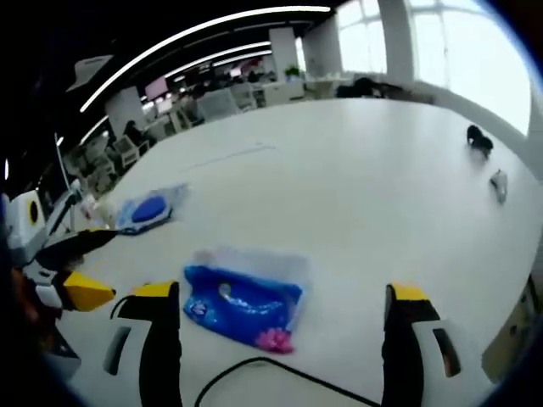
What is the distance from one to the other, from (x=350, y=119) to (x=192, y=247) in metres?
0.633

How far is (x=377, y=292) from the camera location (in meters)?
0.159

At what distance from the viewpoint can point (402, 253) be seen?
0.608 ft

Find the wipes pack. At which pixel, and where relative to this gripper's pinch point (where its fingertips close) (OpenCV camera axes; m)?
(149, 208), offset (-0.307, -0.052, 0.204)

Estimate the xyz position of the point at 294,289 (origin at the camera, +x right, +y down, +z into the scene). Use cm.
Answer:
(1.3, 7.3, 14.6)

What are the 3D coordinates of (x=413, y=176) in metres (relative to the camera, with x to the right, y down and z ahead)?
(0.271, -0.060, 0.288)

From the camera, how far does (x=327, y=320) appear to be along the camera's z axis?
15.1 centimetres

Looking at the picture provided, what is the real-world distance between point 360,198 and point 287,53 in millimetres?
5773

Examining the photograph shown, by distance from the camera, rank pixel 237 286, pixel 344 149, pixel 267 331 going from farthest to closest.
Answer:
pixel 344 149, pixel 237 286, pixel 267 331

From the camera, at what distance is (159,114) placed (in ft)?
8.372

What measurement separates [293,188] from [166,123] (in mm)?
3834

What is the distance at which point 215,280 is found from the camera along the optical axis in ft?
0.565

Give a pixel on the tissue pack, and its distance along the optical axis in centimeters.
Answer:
[246, 297], 16.1 centimeters

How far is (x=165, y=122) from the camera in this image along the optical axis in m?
2.827

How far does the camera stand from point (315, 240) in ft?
0.748

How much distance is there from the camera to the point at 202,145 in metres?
0.607

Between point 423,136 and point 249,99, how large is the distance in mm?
2773

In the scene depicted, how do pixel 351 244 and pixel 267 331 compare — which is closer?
pixel 267 331

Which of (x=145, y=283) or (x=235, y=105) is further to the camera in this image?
(x=235, y=105)
